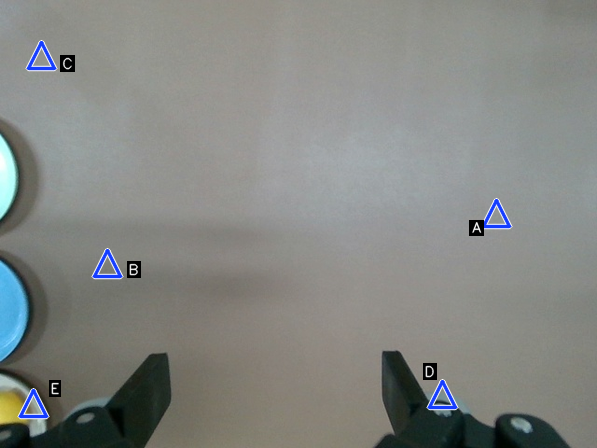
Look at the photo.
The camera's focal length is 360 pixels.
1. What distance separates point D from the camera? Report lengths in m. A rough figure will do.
The camera is 0.60 m from point D.
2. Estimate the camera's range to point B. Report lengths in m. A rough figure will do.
I'd say 0.58 m.
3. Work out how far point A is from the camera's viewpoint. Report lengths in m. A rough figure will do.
It's 0.57 m away.
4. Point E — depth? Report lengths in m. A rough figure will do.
Its depth is about 0.57 m.
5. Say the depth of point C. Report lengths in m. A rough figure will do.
About 0.55 m from the camera.
